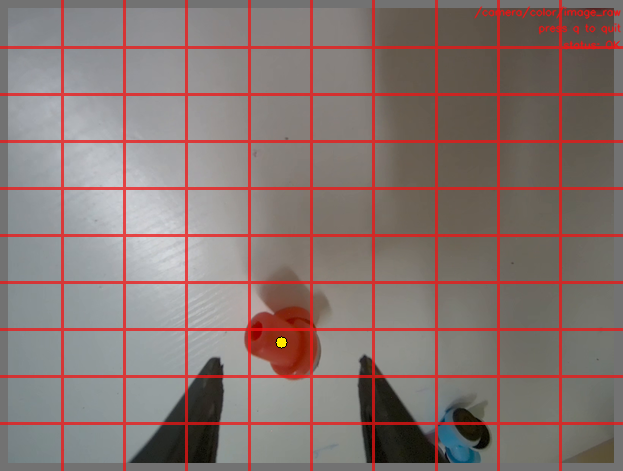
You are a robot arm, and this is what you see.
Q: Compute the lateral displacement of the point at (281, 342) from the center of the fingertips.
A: 5 mm to the left.
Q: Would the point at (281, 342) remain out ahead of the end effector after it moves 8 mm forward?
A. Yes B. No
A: A. Yes
